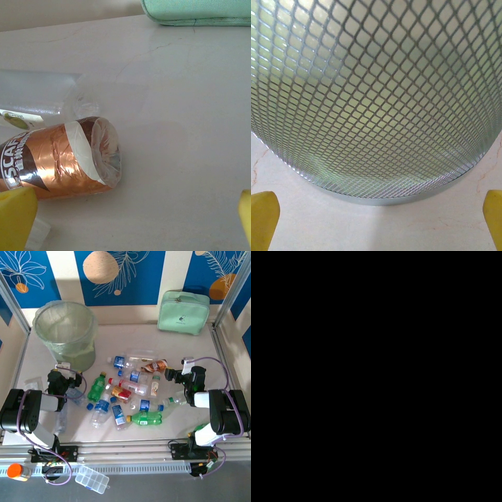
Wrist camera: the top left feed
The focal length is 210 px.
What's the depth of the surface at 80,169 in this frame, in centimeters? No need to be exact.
13
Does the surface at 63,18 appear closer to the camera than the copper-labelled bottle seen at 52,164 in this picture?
no
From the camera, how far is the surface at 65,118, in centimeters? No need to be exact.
19
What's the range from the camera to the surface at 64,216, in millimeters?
169
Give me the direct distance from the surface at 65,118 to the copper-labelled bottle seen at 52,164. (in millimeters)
61
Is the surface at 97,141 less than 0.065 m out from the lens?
no
